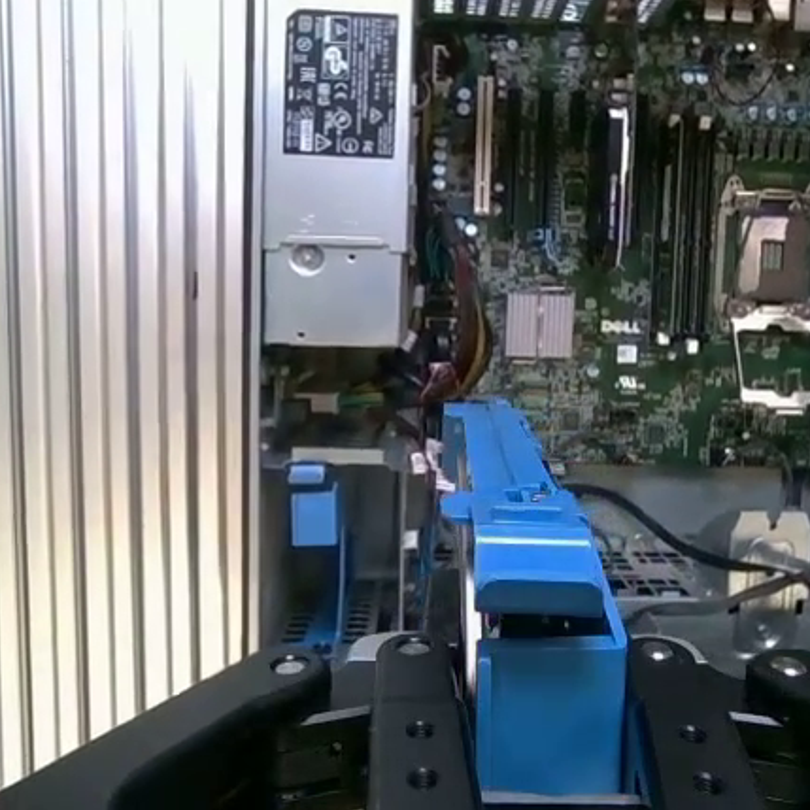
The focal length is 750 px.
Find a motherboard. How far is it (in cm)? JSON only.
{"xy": [680, 219], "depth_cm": 49.5}
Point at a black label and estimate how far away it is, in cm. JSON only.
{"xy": [340, 102], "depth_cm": 34.2}
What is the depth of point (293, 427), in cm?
38.0
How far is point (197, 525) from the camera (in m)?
0.541
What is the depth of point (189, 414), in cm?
53.4
